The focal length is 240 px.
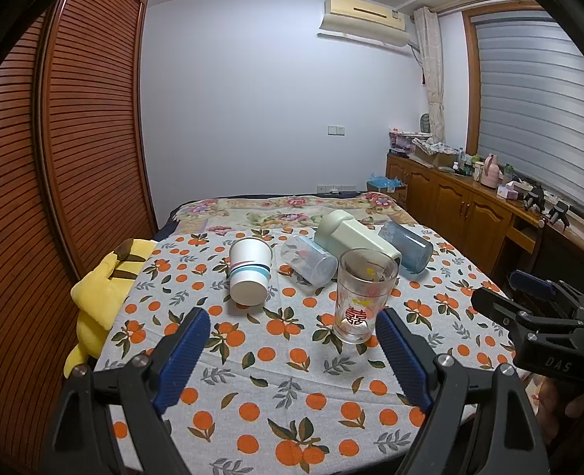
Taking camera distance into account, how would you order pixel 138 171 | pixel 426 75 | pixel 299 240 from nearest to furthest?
pixel 299 240, pixel 138 171, pixel 426 75

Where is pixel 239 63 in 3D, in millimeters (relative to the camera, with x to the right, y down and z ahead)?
(-472, -1553, 1695)

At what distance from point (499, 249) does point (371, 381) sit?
1.480 m

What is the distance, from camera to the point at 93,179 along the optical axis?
653 millimetres

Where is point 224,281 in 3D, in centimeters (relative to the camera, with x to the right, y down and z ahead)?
(-11.0, 7.0, 37.4)

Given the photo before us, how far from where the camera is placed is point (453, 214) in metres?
1.483

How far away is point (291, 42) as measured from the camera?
166.7cm

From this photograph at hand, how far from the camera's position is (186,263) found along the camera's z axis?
0.413 metres

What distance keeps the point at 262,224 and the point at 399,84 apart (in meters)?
2.159

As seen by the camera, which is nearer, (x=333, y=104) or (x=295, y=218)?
(x=295, y=218)

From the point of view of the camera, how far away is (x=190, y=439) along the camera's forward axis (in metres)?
0.150

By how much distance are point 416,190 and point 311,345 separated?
203.5cm

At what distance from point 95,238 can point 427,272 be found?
101.7 cm

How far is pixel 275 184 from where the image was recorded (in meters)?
2.297

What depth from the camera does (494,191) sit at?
1.196 metres

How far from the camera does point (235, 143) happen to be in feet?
6.717

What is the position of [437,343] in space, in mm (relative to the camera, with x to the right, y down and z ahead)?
(194, 140, 255)

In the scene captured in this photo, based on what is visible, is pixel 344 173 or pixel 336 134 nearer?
pixel 336 134

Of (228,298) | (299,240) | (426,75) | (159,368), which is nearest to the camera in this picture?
(159,368)

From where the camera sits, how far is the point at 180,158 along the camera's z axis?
1.997 m

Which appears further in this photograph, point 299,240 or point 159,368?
point 299,240

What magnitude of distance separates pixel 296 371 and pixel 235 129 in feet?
7.042

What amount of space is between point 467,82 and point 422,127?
83.9 cm
